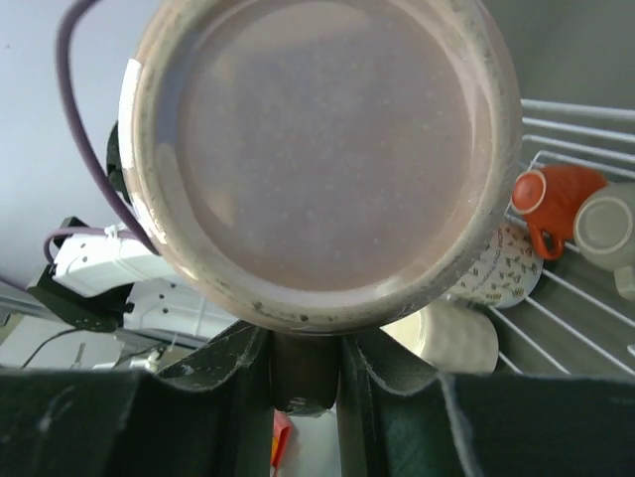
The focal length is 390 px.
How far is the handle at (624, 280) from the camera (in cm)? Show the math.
Actual size ≈ 2.1 cm
Endpoints: (624, 266), (624, 297)
Size in the image = 297 - 266 = 31 px
Distance from the camera = focal length · actual size / size in the image = 390 · 2.1 / 31 = 26.4 cm
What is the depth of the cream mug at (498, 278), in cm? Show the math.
Actual size ≈ 7.4 cm
Endpoints: (479, 303), (530, 240)
Size in the image = √((530 - 479)² + (303 - 240)²) = 81 px
Distance from the camera = focal length · actual size / size in the image = 390 · 7.4 / 81 = 35.6 cm
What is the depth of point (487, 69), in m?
0.077
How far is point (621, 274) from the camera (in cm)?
25.7
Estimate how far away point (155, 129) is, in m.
0.074
